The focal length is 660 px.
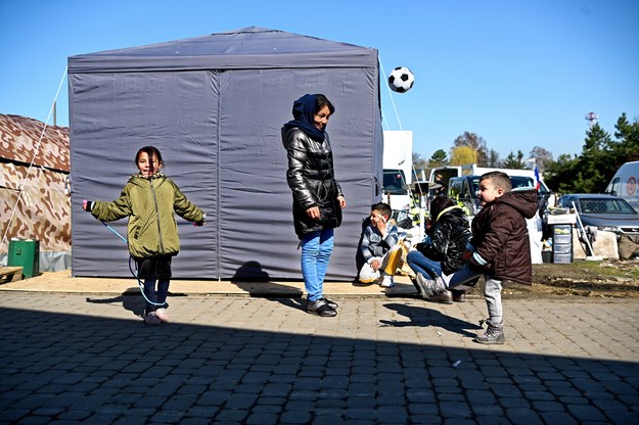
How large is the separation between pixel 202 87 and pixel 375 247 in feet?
9.91

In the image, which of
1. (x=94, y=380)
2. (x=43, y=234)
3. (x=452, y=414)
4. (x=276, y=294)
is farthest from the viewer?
(x=43, y=234)

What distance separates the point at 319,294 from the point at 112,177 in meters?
3.77

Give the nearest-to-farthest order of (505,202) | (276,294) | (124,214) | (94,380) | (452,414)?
1. (452,414)
2. (94,380)
3. (505,202)
4. (124,214)
5. (276,294)

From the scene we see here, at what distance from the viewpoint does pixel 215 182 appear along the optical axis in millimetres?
8531

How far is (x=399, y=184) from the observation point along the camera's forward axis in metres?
18.2

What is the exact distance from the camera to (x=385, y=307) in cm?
690

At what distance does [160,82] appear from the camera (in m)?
8.59

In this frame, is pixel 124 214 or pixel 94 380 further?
pixel 124 214

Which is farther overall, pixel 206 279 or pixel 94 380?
pixel 206 279

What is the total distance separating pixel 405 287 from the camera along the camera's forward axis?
7.74 m

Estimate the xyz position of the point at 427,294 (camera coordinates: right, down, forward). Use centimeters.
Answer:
(117, 89, 714)

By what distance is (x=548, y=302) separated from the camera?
702 cm

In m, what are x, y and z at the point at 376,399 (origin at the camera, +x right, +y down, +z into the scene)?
(0.33, 1.08, 3.81)

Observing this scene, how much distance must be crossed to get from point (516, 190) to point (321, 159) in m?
1.96

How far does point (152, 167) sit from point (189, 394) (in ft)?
9.19

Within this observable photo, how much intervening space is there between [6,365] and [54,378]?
23.0 inches

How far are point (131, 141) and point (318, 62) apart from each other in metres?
2.67

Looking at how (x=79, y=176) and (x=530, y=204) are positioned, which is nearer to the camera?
(x=530, y=204)

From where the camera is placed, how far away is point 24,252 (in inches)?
358

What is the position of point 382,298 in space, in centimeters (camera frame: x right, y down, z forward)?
(71, 97, 739)

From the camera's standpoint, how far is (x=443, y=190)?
46.0ft

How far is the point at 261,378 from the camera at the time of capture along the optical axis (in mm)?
4273
